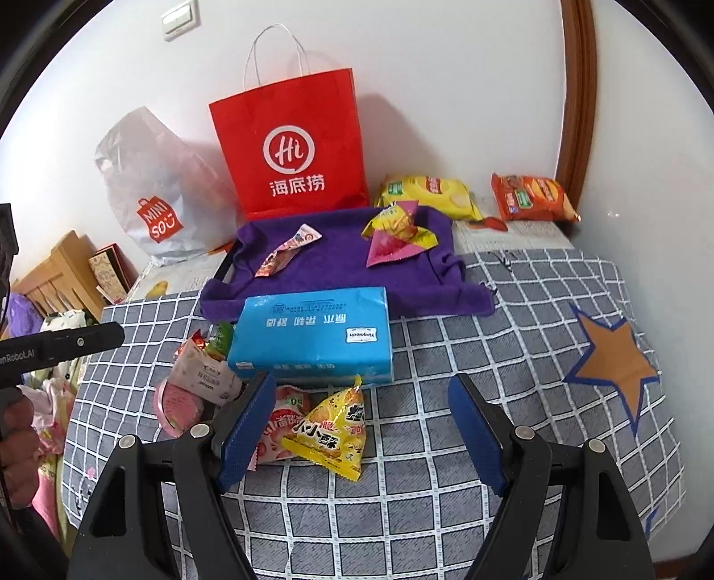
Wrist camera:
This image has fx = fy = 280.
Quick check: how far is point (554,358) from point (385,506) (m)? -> 0.236m
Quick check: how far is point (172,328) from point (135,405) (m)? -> 0.130m
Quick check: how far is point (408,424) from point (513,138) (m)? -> 0.565m
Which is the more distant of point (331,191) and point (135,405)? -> Point (331,191)
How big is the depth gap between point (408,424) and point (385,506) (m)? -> 0.056m
